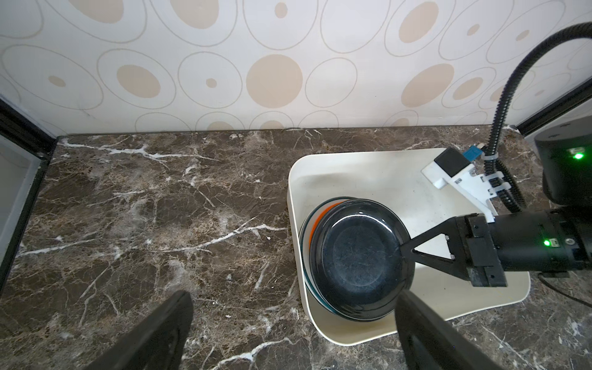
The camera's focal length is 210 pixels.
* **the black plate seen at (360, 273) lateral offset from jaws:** 105 mm right.
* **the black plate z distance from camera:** 313 mm.
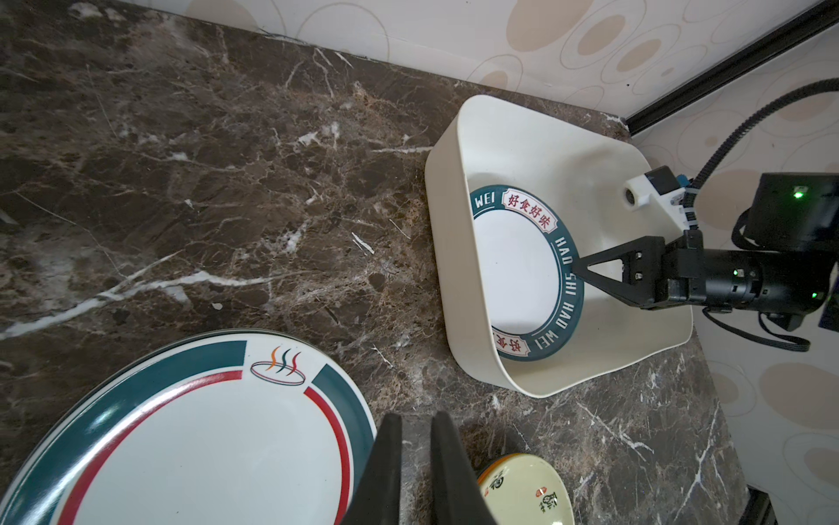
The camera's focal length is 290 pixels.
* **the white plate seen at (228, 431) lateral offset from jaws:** 119 mm left.
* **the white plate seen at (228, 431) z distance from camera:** 190 mm.
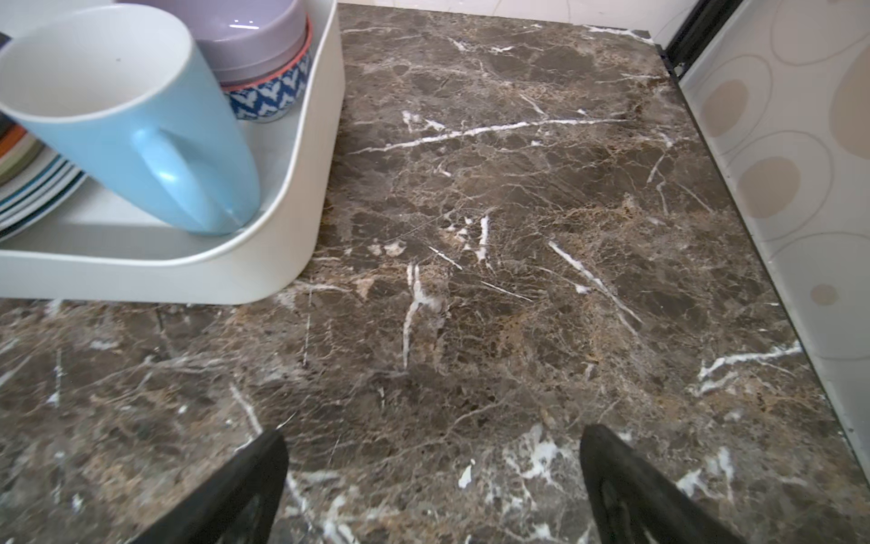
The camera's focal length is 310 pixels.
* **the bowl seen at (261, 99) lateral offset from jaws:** 125 mm left.
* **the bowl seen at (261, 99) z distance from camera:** 223 mm.
